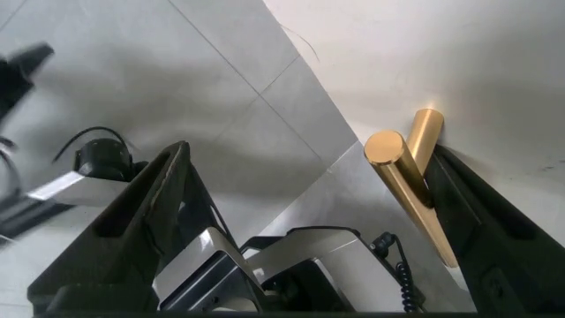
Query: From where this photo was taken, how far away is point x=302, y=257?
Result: 0.653 m
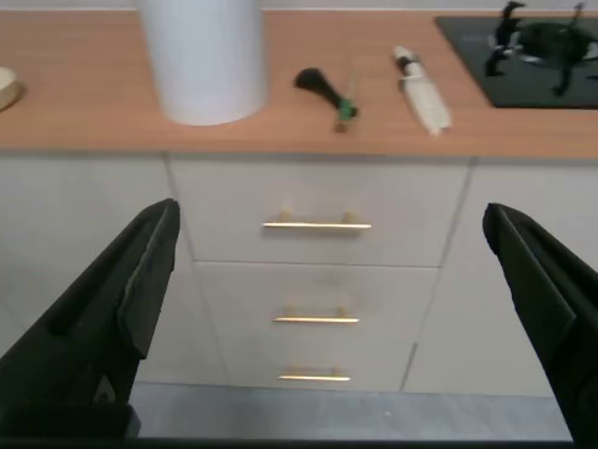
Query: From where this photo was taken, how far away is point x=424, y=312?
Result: 0.658 m
